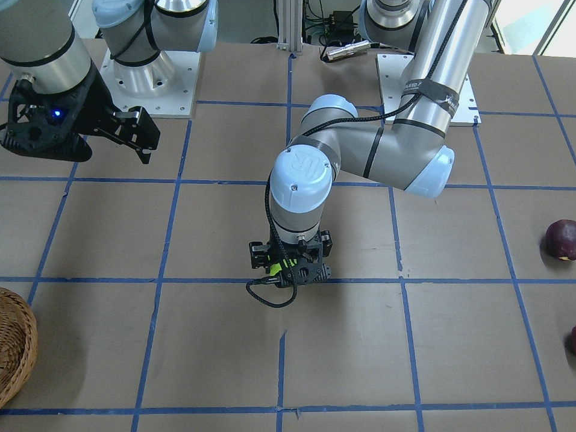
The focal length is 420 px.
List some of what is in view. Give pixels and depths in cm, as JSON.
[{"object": "dark red apple", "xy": [567, 241], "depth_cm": 85.9}, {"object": "aluminium frame post", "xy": [290, 32], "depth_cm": 114.5}, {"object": "silver flashlight", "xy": [353, 47], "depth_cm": 119.2}]
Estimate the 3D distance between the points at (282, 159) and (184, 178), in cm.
52.2
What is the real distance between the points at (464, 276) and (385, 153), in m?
0.427
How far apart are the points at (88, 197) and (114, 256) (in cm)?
17.0
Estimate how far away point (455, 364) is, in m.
0.787
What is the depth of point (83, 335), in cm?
78.1
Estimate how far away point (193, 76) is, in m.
1.113
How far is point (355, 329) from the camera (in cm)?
80.8
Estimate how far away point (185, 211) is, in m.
0.922
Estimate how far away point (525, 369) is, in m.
0.790
